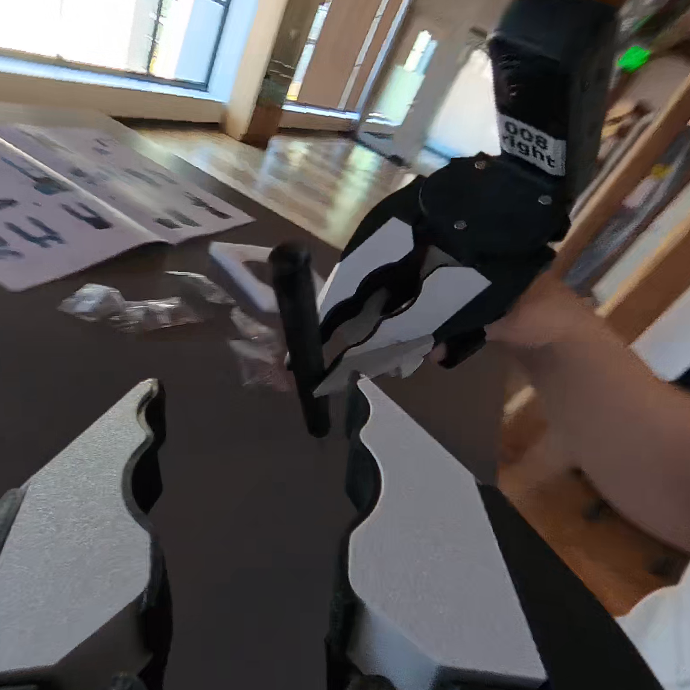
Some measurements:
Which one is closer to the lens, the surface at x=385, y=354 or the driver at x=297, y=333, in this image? driver at x=297, y=333
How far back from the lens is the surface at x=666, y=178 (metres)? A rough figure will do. 5.39
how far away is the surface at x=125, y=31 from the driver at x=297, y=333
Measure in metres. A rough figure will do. 5.68
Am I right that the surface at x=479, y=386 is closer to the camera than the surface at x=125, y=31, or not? Yes
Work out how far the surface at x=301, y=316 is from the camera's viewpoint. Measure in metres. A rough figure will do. 0.20
